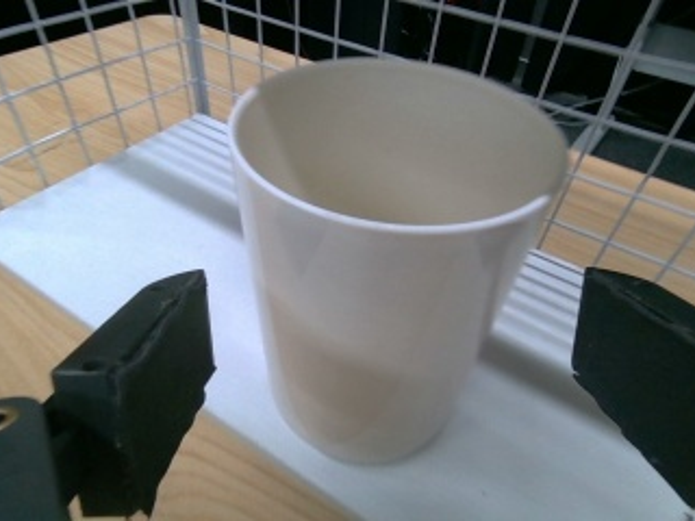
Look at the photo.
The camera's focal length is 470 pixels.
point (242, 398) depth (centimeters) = 17
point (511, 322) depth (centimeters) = 20
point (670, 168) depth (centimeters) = 170
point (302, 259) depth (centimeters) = 9
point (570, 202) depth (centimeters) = 29
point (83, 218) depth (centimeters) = 23
